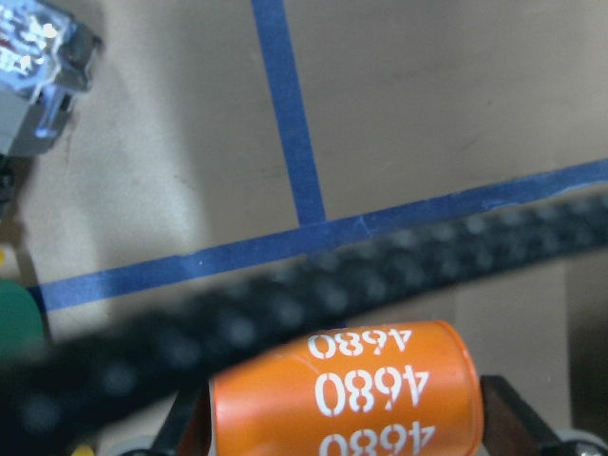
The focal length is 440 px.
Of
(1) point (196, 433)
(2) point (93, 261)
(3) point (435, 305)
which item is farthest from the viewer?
(3) point (435, 305)

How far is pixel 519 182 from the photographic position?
6.56 inches

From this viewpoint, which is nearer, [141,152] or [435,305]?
[141,152]

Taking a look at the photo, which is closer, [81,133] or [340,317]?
[81,133]

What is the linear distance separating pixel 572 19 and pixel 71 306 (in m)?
0.202

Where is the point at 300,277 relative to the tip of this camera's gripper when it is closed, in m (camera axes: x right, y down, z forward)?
(-0.015, -0.040, 0.000)

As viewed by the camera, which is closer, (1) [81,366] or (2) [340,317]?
(1) [81,366]

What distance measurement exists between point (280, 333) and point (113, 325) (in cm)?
5.9

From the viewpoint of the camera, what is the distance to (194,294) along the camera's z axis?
0.514 ft

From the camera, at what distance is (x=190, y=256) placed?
0.154 meters

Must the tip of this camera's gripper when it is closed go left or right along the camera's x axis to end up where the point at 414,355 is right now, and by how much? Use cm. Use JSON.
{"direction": "right", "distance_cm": 1.9}

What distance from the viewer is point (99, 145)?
0.141 metres

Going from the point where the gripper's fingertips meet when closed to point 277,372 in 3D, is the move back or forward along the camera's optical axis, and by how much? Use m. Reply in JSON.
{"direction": "back", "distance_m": 0.033}

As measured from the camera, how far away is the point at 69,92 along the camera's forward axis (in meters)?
0.128

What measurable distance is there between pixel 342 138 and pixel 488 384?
0.304ft

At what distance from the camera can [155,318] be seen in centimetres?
15.3

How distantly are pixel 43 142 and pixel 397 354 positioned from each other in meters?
0.119

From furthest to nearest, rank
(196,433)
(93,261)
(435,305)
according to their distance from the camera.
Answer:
(435,305), (93,261), (196,433)

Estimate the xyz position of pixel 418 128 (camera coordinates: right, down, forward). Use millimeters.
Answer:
(40, -36, 156)

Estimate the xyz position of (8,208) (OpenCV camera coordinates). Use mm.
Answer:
(-96, -7, 141)

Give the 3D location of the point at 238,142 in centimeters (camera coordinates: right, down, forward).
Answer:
(-2.3, -2.9, 14.8)

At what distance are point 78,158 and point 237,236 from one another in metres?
0.056

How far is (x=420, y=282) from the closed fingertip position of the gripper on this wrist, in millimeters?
49

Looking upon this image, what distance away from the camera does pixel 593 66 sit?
0.161 m

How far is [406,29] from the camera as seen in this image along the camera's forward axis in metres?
0.148

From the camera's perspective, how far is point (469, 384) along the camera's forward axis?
5.01 inches

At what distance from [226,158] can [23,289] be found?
0.254 ft
